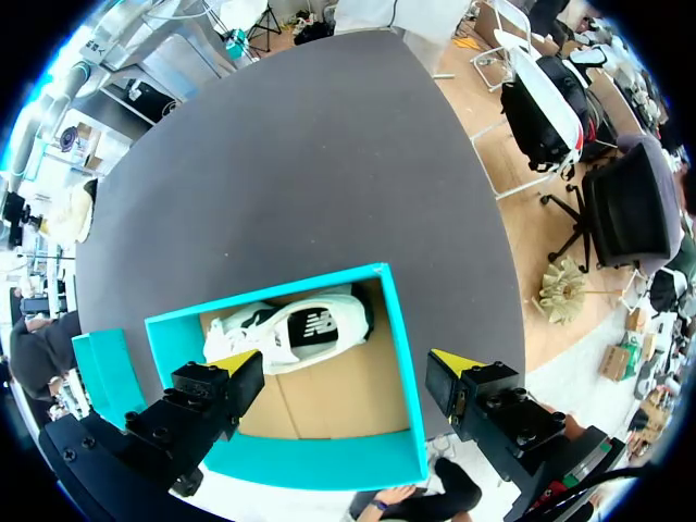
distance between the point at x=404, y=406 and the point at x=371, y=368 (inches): 3.7
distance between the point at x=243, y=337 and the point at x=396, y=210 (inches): 11.9
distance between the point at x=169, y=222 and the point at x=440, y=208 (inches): 22.7
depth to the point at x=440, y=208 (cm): 34.6
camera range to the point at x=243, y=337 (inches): 11.4
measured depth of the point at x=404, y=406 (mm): 331
